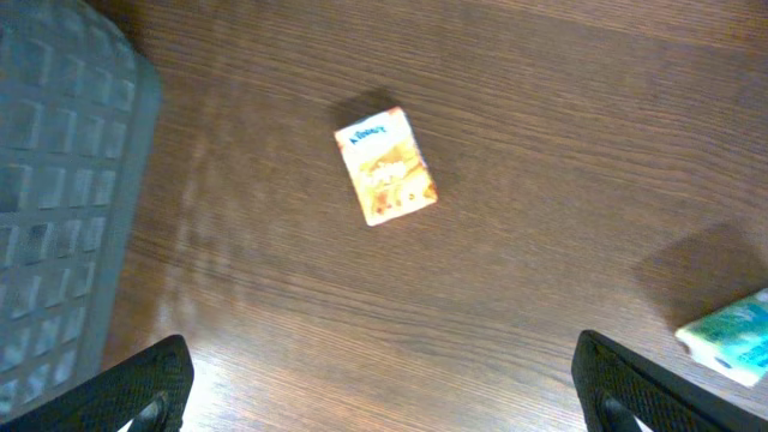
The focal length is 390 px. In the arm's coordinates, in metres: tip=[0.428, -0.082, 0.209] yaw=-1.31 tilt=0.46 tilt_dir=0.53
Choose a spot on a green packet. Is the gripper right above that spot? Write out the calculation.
Green packet: at (724, 337)
Where the gripper would land: (420, 256)
Gap right in the image ≈ 0.196 m
Gap up in the image ≈ -0.044 m
Image right, in the arm's axes = (cos(yaw), sin(yaw)) = (cos(-1.31), sin(-1.31)) = (0.258, -0.966)
Image up, in the arm's axes = (-sin(yaw), cos(yaw)) = (0.966, 0.258)
Move = gap right × image right + gap up × image up = 0.196 × (0.258, -0.966) + (-0.044) × (0.966, 0.258) = (0.008, -0.201) m
Target = tip + move = (0.428, -0.082) + (0.008, -0.201) = (0.436, -0.283) m
Distance to move = √(0.008² + (-0.201)²) = 0.201 m
Lined up (within 0.02 m)? 0.201 ≥ 0.02, so no
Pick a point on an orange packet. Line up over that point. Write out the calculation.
Orange packet: at (393, 181)
Where the gripper would land: (420, 256)
Gap right in the image ≈ -0.019 m
Gap up in the image ≈ 0.057 m
Image right, in the arm's axes = (cos(yaw), sin(yaw)) = (cos(-1.31), sin(-1.31)) = (0.258, -0.966)
Image up, in the arm's axes = (-sin(yaw), cos(yaw)) = (0.966, 0.258)
Move = gap right × image right + gap up × image up = -0.019 × (0.258, -0.966) + 0.057 × (0.966, 0.258) = (0.050, 0.033) m
Target = tip + move = (0.428, -0.082) + (0.050, 0.033) = (0.478, -0.049) m
Distance to move = √(0.050² + 0.033²) = 0.060 m
Lined up already (within 0.02 m)? 0.060 ≥ 0.02, so no
